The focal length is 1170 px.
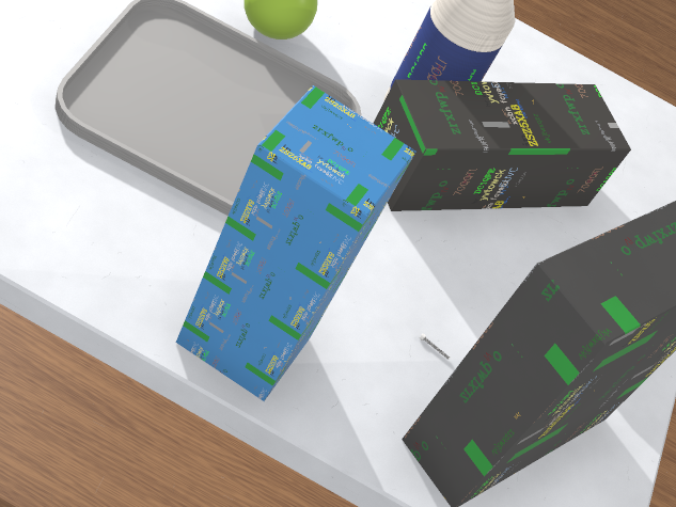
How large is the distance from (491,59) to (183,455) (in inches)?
28.35

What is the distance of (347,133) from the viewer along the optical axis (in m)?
0.662

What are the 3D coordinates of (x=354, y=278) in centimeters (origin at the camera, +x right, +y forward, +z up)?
(1.2, 86.6, -1.8)

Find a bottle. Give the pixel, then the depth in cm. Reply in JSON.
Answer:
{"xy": [466, 22], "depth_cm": 89.6}

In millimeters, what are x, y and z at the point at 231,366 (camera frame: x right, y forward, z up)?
(-70, 766, -74)

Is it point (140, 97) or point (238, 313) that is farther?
point (140, 97)

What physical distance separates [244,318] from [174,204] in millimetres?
156

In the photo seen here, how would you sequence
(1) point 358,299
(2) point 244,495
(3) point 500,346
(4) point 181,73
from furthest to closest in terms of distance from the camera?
(2) point 244,495 → (4) point 181,73 → (1) point 358,299 → (3) point 500,346

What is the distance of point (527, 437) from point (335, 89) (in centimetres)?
37.9

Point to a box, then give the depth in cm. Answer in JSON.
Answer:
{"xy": [576, 344], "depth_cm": 64.0}

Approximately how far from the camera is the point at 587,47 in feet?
7.434

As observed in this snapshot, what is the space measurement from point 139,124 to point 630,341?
1.352 ft

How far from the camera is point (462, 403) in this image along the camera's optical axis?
2.394ft

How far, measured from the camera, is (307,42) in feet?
3.321

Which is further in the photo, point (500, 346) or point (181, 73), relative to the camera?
point (181, 73)

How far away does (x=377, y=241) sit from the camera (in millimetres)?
896

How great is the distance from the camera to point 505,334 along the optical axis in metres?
0.681

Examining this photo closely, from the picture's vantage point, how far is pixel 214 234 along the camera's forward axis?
2.778ft

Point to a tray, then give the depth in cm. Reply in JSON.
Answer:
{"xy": [184, 96], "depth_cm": 91.8}

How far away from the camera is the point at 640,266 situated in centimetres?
67.0
